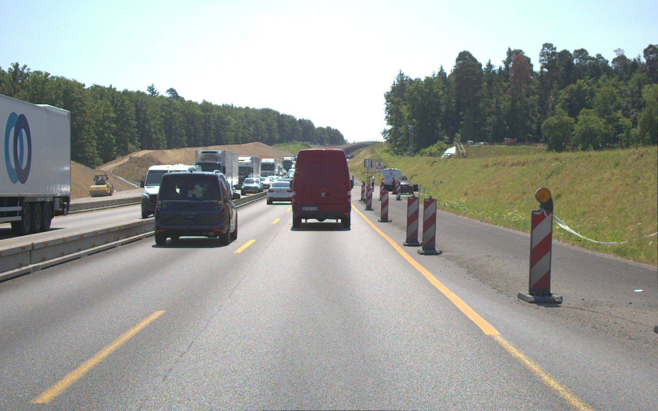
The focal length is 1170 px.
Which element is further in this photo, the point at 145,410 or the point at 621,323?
the point at 621,323

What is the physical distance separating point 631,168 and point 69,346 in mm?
41108

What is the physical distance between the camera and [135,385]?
884 centimetres

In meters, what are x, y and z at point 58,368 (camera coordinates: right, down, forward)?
(-2.23, 1.38, 9.75)

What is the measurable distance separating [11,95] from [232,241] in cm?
807

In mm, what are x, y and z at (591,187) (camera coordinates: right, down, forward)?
(11596, -586, 51478)

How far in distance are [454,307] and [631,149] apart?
42256mm

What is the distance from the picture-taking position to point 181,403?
8.29 m

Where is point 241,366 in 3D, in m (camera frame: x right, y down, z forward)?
(-0.72, 1.38, 9.84)

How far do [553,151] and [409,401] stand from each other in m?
70.3

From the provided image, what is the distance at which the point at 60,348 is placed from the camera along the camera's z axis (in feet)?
35.5

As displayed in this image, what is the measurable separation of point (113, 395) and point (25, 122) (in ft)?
84.3

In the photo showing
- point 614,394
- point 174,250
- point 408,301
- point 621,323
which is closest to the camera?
point 614,394

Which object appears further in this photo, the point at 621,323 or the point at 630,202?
the point at 630,202

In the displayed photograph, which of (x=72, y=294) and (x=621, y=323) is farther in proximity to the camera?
(x=72, y=294)

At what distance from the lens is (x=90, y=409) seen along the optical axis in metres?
7.98

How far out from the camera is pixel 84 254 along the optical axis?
23.1 meters

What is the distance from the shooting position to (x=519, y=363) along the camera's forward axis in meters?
10.2

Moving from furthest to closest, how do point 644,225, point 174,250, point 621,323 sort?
point 644,225 > point 174,250 > point 621,323

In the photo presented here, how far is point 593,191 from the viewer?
50447 millimetres

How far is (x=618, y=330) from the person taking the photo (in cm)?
1255

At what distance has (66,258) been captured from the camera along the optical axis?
71.1ft

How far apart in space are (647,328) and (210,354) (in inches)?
196
